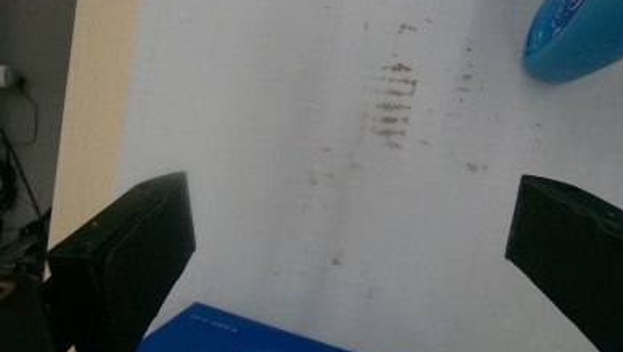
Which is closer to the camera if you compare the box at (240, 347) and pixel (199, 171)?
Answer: box at (240, 347)
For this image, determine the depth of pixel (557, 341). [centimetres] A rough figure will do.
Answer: 29
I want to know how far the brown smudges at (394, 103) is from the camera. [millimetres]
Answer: 300
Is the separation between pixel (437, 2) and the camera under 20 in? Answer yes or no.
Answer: Yes
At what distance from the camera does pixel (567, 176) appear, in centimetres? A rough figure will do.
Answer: 28
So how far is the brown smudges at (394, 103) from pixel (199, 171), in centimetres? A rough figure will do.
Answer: 19
